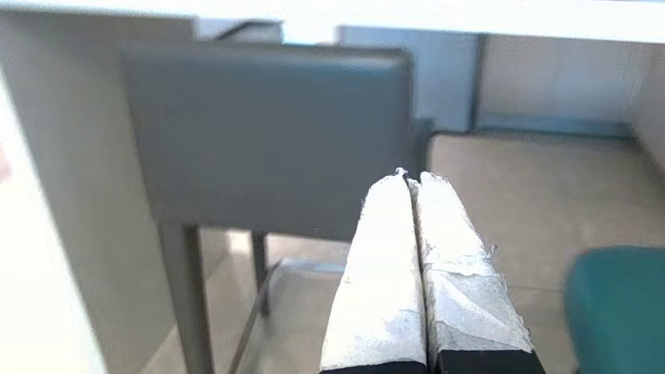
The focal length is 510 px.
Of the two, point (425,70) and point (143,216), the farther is point (425,70).
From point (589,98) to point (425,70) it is 0.8 meters.
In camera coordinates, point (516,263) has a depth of 1.5 meters.
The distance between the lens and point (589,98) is 2.3 meters.
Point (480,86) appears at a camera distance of 2.5 meters.
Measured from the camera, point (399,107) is 0.6 meters away.
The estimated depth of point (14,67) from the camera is 0.8 meters.
